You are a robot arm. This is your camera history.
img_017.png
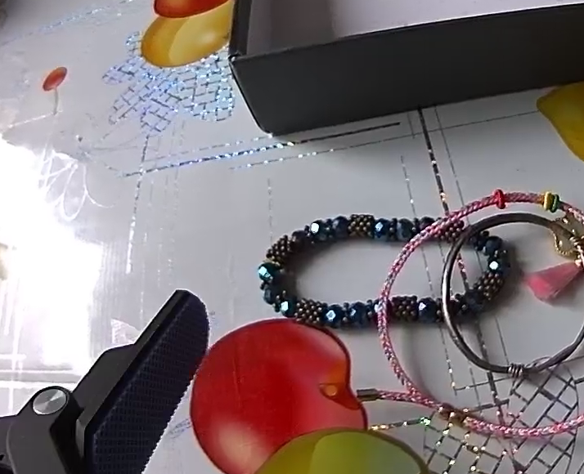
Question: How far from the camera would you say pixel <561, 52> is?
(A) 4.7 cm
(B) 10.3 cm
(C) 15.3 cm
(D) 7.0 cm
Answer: (C)

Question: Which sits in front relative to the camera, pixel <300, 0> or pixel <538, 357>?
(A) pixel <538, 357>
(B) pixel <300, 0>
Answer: (A)

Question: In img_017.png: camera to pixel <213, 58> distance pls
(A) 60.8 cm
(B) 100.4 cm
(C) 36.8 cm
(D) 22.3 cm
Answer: (D)

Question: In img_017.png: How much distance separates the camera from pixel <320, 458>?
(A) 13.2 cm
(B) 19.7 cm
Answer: (A)

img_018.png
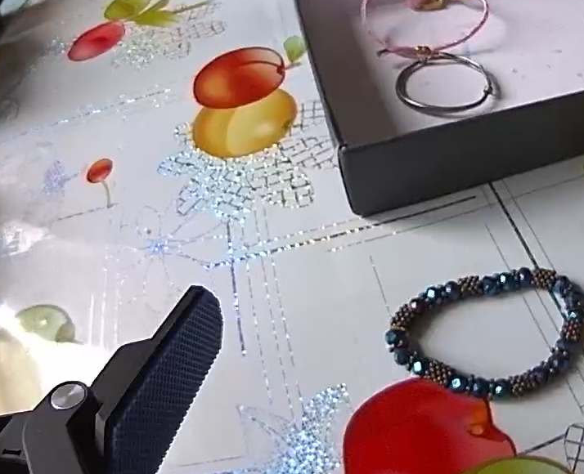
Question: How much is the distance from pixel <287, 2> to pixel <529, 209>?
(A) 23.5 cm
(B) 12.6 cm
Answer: (A)

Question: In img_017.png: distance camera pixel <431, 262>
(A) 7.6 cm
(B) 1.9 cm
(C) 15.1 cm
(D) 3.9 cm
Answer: (C)

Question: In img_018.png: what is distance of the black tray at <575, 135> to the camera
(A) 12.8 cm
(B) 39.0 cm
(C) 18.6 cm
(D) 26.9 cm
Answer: (C)

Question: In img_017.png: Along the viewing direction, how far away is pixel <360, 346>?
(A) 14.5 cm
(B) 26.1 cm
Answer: (A)

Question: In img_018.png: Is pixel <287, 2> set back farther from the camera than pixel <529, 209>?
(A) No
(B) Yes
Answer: (B)

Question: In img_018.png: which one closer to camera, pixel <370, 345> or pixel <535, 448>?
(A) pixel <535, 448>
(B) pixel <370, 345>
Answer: (A)

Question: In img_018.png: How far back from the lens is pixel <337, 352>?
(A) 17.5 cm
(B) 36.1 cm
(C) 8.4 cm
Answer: (A)

